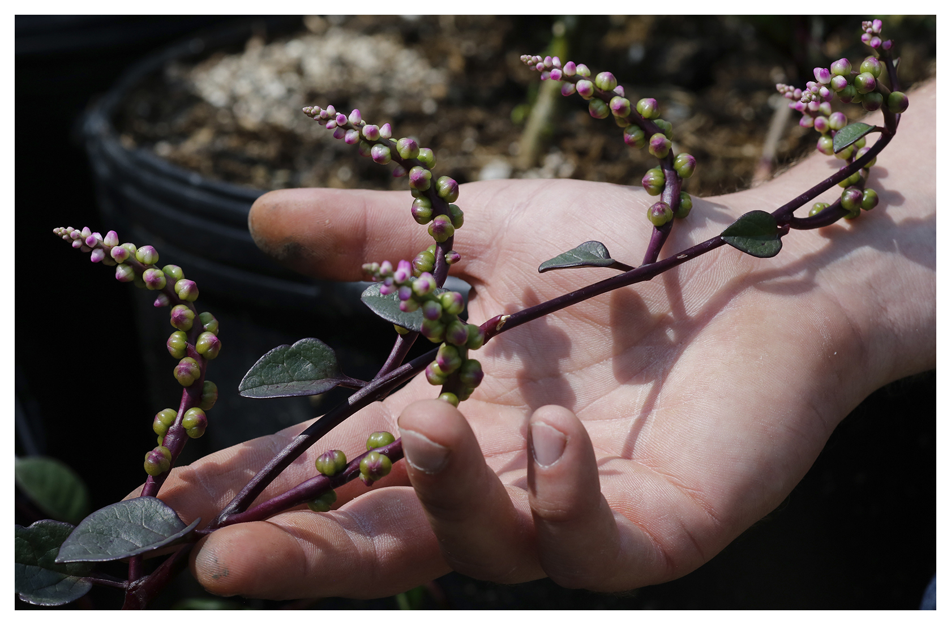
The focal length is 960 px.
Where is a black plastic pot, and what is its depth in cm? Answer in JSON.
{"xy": [218, 265], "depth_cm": 35.1}
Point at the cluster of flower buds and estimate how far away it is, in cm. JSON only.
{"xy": [181, 318], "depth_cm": 23.8}
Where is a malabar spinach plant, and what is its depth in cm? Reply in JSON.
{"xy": [415, 313], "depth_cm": 23.2}
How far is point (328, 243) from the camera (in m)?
0.289
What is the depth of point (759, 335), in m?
0.267
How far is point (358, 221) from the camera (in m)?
0.290
